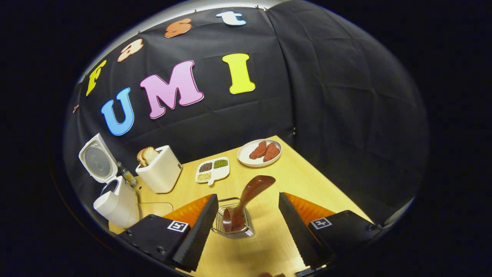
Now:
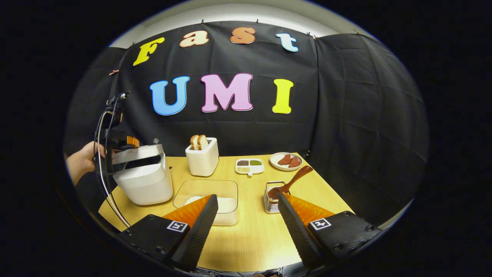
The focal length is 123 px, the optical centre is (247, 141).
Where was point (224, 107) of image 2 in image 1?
[172, 106]
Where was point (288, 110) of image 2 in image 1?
[251, 87]
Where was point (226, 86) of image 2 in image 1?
[167, 82]
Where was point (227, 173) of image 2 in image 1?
[188, 185]
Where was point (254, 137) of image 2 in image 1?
[218, 130]
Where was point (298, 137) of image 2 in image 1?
[274, 115]
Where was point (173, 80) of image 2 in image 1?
[117, 97]
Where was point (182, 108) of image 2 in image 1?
[132, 122]
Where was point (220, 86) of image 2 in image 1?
[161, 85]
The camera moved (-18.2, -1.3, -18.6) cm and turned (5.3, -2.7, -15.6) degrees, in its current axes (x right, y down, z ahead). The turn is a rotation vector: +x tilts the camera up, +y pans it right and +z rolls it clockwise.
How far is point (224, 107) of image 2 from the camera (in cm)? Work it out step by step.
Match in image 1: (172, 106)
Lens distortion: too large to triangulate
Estimated depth ≈ 82.4 cm
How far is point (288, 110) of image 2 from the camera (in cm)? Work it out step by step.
Match in image 1: (251, 87)
Lens distortion: too large to triangulate
Estimated depth ≈ 93.3 cm
